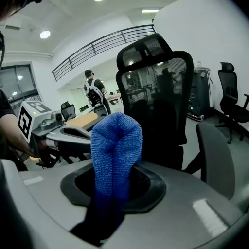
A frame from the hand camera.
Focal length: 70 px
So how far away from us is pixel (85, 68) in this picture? 112.4 in.
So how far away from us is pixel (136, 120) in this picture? 22.6 in.
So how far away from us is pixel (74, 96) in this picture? 190.2 in.
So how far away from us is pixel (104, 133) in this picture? 3.0 in.
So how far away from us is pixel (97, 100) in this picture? 60.3 in.
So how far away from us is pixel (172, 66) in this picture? 12.1 in.
